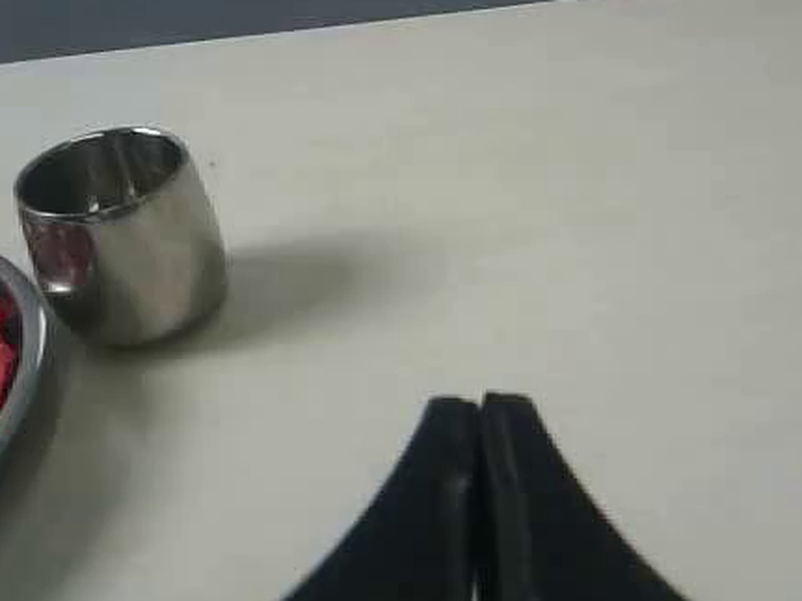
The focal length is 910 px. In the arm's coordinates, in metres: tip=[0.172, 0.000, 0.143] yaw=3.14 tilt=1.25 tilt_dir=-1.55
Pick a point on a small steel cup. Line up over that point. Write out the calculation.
Small steel cup: at (120, 233)
Going straight down, the gripper lands: below the image
Gap right in the image ~ -0.146 m
Gap up in the image ~ 0.200 m
Image right, in the arm's axes = (cos(yaw), sin(yaw)) = (cos(3.14), sin(3.14)) = (-1.000, 0.002)
Image up, in the arm's axes = (-sin(yaw), cos(yaw)) = (-0.002, -1.000)
Move = gap right * image right + gap up * image up = -0.146 * (-1.000, 0.002) + 0.200 * (-0.002, -1.000) = (0.146, -0.200) m
New position = tip + move = (0.172, 0.000) + (0.146, -0.200) = (0.318, -0.200) m
Length of the move = sqrt(0.146**2 + (-0.200)**2) = 0.248 m
Already lined up (within 0.02 m)? 0.248 >= 0.02, so no
